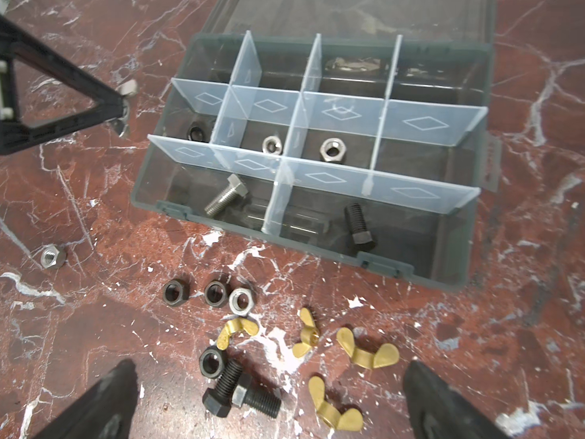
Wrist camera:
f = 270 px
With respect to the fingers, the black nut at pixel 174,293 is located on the left.
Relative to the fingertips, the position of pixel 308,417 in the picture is lower.
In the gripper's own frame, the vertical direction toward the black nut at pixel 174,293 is down.
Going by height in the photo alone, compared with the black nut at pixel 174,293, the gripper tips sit lower.
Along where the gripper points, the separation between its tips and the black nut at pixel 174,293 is 162 mm.
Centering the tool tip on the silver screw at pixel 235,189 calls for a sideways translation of 29 mm to the left.
